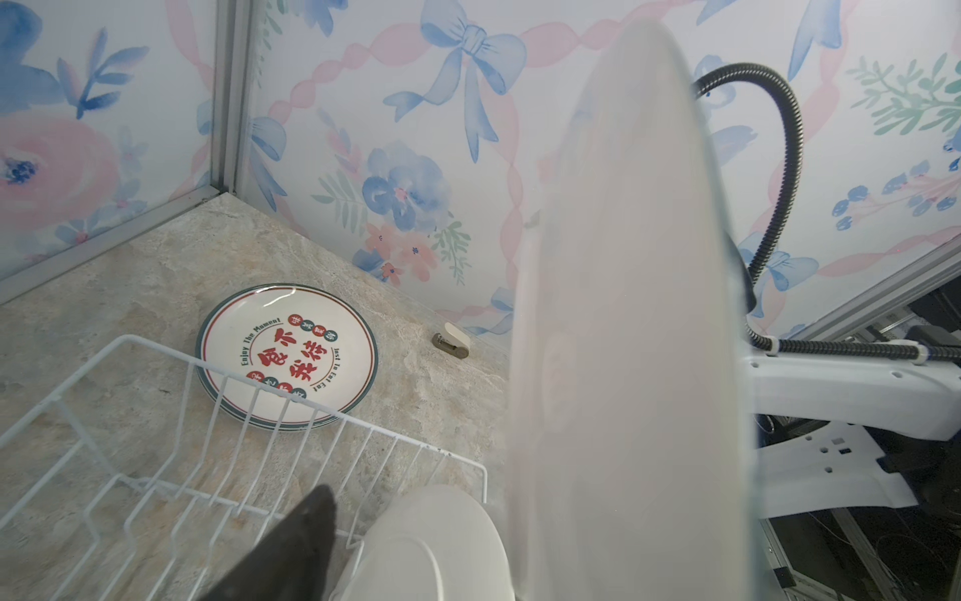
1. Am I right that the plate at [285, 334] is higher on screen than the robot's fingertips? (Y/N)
Y
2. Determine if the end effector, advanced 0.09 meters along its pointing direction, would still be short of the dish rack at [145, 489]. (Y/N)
Y
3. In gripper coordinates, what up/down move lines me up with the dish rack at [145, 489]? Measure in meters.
down by 0.172
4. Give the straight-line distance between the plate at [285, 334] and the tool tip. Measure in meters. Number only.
0.414
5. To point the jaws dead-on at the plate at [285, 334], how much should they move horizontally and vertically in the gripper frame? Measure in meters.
left by 0.236, down by 0.134
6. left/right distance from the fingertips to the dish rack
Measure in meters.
left by 0.280
